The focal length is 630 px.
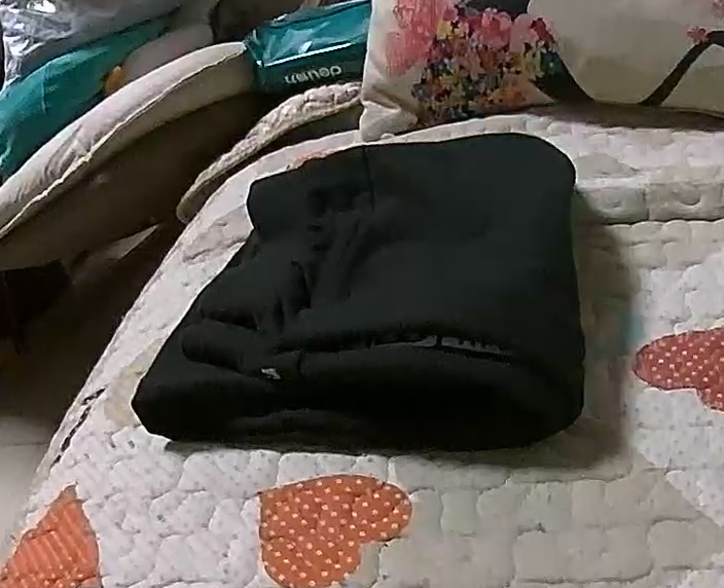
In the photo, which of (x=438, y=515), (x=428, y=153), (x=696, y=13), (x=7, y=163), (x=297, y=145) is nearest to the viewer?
(x=438, y=515)

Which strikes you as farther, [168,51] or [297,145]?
[168,51]

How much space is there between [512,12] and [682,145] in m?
0.165

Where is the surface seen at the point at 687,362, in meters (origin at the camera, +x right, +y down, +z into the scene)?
(0.141, 0.025, 0.250)

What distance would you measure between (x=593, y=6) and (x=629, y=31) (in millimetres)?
33

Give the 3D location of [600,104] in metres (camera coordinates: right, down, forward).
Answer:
(0.182, -0.163, 0.474)

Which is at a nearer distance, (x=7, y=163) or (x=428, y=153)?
(x=428, y=153)

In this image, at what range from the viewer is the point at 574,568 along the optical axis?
185 millimetres

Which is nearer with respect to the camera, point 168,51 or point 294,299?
point 294,299

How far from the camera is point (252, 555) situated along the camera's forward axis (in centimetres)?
22.3

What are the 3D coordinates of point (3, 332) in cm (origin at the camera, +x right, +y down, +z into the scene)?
(-76.0, 3.1, 119.0)

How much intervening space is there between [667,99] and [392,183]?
255mm

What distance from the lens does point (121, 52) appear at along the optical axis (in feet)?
2.400

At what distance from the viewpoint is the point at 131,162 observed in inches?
24.89

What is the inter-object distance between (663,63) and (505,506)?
0.364 m

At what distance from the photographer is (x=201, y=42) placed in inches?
32.71

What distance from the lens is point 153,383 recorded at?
278 millimetres

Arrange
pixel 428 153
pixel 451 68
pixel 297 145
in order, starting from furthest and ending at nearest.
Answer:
pixel 297 145 > pixel 451 68 > pixel 428 153

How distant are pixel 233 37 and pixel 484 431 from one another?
2.672 ft

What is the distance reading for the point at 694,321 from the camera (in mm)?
271

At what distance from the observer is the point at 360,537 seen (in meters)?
0.219

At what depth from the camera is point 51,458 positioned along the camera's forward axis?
338 mm

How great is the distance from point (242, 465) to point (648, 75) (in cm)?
38.9
